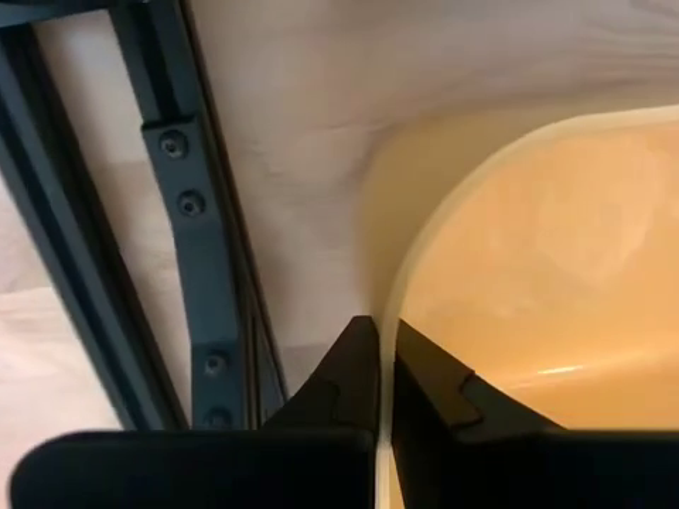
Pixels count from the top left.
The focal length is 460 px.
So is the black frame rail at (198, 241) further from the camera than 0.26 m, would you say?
No

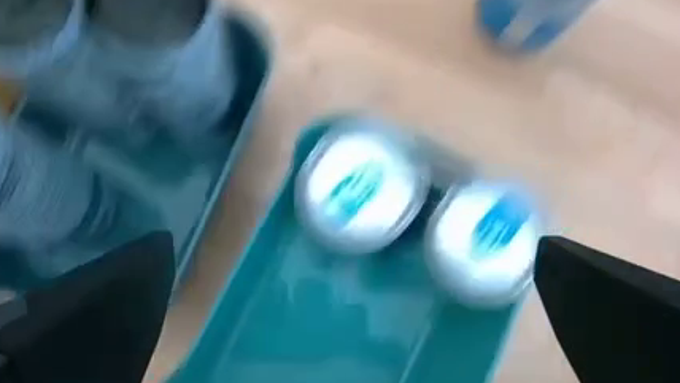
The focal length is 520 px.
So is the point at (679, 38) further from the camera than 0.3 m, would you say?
Yes

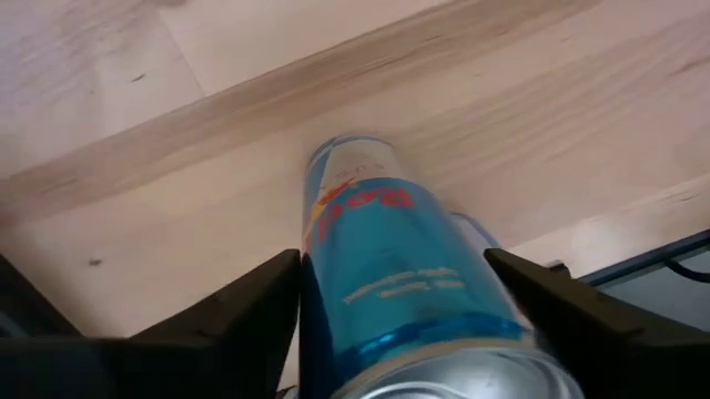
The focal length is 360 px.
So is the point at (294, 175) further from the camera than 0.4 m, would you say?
No

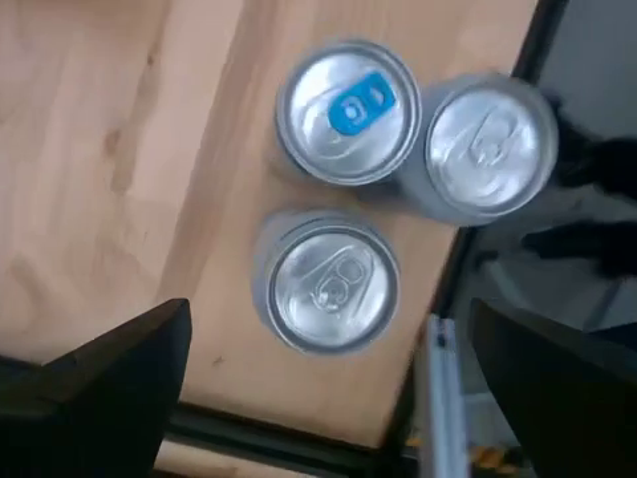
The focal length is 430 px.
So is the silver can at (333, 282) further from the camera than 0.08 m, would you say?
Yes

